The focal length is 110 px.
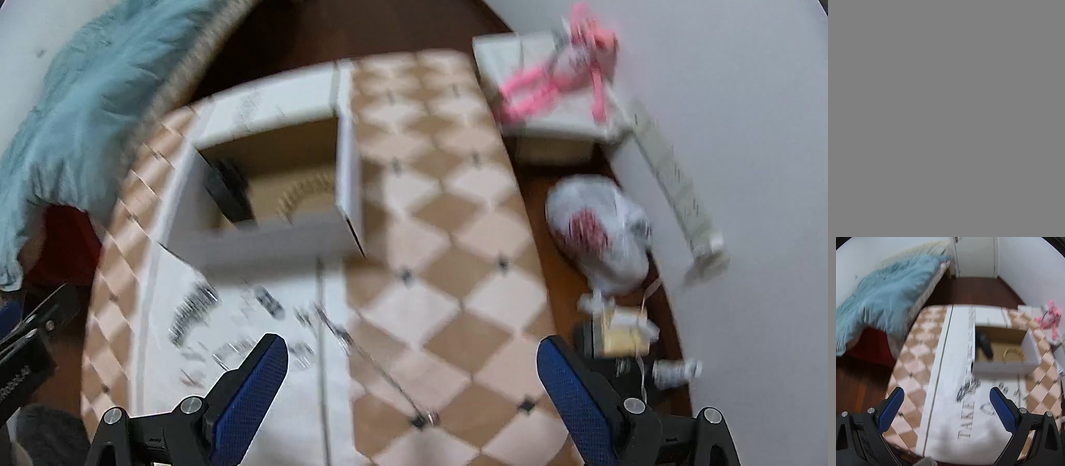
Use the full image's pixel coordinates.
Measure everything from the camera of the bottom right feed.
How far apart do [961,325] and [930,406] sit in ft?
0.962

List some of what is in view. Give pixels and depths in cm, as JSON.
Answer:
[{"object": "white box", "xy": [1003, 367], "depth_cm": 23.1}]

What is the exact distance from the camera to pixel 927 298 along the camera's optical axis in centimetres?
67.3

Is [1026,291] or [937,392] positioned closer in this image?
[937,392]

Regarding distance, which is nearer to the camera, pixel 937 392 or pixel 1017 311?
pixel 937 392

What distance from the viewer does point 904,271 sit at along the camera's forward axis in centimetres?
89.2

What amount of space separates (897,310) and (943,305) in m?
1.029

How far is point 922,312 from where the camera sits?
0.480 meters

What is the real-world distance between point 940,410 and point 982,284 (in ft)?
6.918

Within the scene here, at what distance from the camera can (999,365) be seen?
0.223 metres

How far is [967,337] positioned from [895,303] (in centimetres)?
32.7

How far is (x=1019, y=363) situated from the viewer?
0.209 meters

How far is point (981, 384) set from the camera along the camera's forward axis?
26.3 cm

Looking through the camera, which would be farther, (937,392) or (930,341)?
(930,341)

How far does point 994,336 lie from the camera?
1.031 feet

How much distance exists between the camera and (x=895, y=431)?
0.664 ft

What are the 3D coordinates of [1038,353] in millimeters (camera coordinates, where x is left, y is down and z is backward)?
(-228, 2, -213)

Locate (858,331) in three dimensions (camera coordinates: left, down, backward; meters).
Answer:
(0.433, -0.100, -0.366)
